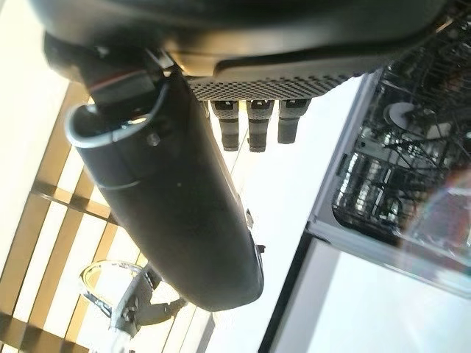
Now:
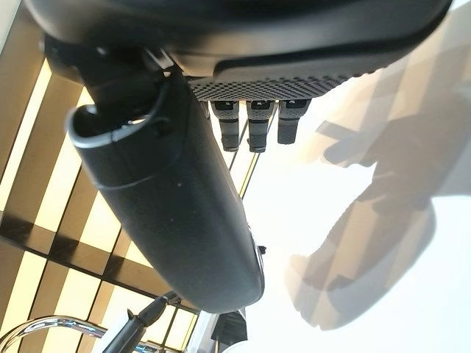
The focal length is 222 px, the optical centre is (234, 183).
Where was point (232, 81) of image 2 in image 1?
on the gripper
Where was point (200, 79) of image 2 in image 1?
on the gripper
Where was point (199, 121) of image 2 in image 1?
on the gripper
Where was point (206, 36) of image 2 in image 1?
on the gripper
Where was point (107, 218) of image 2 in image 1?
hidden
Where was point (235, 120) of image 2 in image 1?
on the gripper
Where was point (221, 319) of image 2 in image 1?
hidden
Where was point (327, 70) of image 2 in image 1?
on the gripper
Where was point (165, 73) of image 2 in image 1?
on the gripper
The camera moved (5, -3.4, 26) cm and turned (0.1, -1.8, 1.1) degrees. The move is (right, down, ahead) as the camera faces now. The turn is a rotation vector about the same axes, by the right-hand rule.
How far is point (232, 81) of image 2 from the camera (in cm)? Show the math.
Same point in image 1: it moves with the camera, so can't triangulate
Depth by eye: about 6.7 cm
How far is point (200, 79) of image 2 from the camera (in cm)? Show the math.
Same point in image 1: it moves with the camera, so can't triangulate
Depth by eye: about 6.6 cm
